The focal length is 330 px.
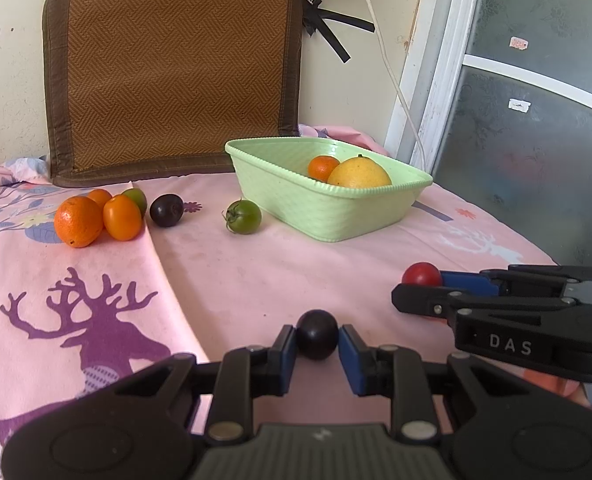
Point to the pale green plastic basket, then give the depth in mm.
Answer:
(340, 214), 253 mm

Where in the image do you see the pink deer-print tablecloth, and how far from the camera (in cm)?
[235,280], 21.1 cm

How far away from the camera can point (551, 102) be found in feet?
1.236

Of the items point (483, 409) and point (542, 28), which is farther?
point (542, 28)

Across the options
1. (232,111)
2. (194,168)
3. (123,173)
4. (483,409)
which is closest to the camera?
(483,409)

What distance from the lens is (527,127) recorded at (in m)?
0.429

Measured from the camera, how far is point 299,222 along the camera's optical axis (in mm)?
279

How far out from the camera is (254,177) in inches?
11.82

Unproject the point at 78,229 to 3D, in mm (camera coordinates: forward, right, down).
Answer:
(199, -157, -10)

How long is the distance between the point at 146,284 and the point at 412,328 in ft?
0.566

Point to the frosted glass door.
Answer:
(556, 131)

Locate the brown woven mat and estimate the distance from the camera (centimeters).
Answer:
[173,65], 39.1 centimeters

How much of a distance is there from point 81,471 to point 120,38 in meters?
0.478

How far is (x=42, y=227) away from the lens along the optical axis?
0.753ft

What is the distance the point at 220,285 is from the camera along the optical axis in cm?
20.4

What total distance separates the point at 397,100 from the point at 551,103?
13.32 inches

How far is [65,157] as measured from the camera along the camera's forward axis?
0.367 meters

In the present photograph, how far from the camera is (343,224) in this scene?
0.862 feet

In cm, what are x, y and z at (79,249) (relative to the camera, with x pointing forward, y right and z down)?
(21.1, -16.7, 0.5)

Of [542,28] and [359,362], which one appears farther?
[542,28]

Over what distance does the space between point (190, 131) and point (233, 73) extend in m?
0.107
